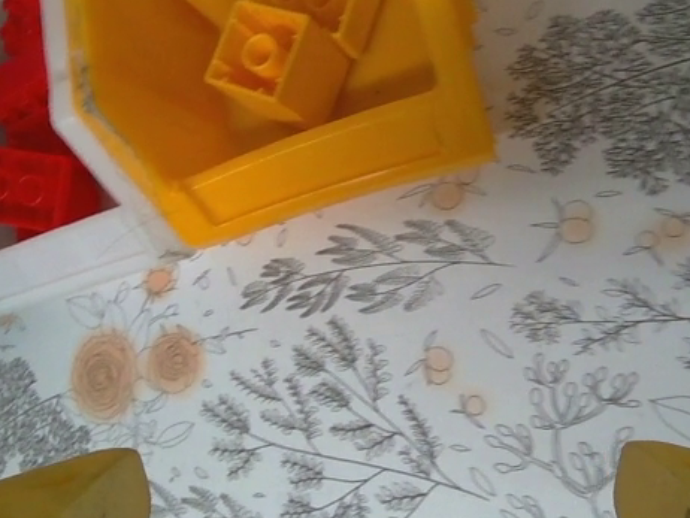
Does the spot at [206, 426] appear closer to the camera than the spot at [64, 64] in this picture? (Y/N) N
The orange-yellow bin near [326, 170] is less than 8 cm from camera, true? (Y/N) N
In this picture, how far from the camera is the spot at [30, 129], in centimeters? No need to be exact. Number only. 28
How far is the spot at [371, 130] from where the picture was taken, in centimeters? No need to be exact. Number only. 18
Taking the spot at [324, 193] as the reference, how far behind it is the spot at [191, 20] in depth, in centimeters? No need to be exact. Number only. 4
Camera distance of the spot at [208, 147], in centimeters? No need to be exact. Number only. 23
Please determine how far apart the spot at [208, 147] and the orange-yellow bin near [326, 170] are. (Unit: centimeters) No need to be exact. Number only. 6
